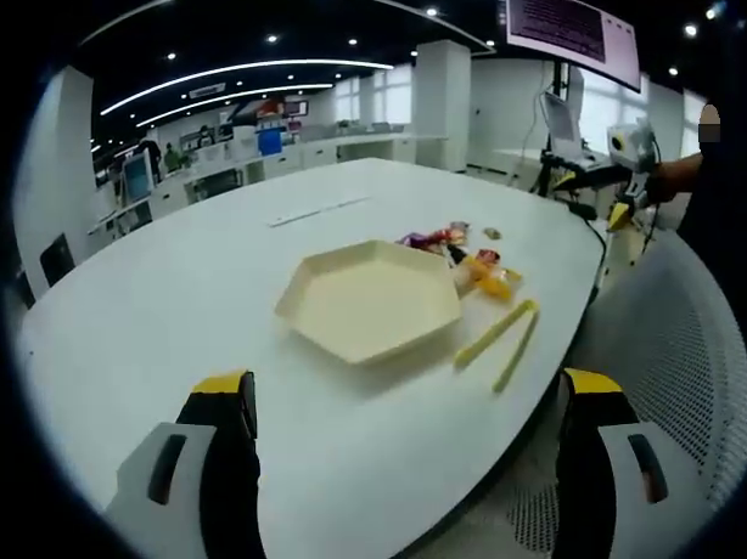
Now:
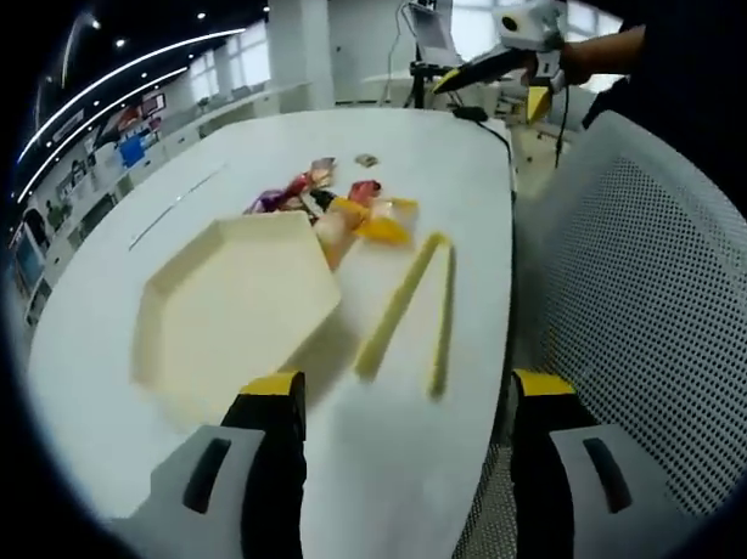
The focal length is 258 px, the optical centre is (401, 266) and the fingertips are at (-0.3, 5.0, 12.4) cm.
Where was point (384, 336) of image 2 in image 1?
[477, 350]
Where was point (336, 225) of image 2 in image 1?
[464, 274]
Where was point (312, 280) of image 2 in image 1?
[439, 302]
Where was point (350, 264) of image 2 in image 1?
[468, 301]
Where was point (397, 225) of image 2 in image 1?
[505, 287]
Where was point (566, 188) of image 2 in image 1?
[627, 292]
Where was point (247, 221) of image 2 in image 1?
[400, 250]
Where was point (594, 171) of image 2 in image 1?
[649, 281]
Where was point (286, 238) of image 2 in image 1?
[426, 271]
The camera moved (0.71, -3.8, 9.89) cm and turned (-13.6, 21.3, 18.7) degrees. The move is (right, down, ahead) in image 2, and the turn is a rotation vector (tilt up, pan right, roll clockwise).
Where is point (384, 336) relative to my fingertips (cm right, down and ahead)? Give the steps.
Match in image 1: (477, 350)
Lens distortion: small
Corrected for the turn = (477, 350) rotated by (13.6, -21.3, -18.7) degrees = (390, 273)
Disparity in y = 273 - 336 = -63 px
Pixels from centre = 273 - 266 = 7 px
Depth = (focal length × move down - pixels from centre × move ahead) / disparity = (258 × (-3.8) - 7 × 9.89) / (-63) = (-980.4 - 69.23) / (-63) = -1049.63 / (-63) = 16.7 cm
Right of the camera ≈ -1.1 cm
Down from the camera ≈ 4.7 cm
Offset = (right, down, depth) - fingertips = (-1.1, 4.7, 16.7) - (-0.3, 5.0, 12.4) = (-0.8, -0.3, 4.3) cm
Is that point where the fingertips would close? no
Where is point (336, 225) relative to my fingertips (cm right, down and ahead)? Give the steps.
Match in image 1: (464, 274)
Lens distortion: too large to triangulate
Estimated depth ≈ 23.4 cm
Right of the camera ≈ -6.1 cm
Down from the camera ≈ -3.8 cm
Offset = (right, down, depth) - fingertips = (-6.1, -3.8, 23.4) - (-0.3, 5.0, 12.4) = (-5.8, -8.8, 11.0) cm
Is that point where the fingertips would close? no
